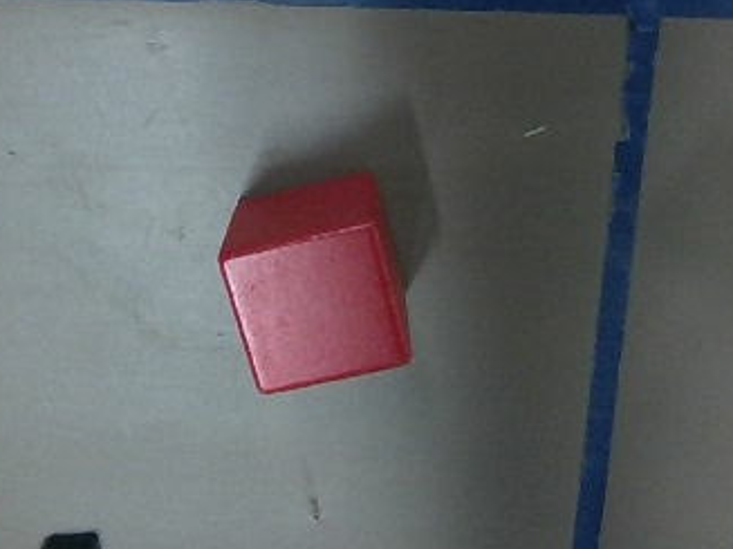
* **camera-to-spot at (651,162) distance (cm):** 34.8
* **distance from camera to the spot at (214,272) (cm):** 36.3
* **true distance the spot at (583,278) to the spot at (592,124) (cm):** 5.5
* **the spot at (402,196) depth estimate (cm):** 35.3
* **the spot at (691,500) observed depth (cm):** 39.9
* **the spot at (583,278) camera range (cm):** 36.4
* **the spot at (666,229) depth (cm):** 35.7
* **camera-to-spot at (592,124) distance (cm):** 34.2
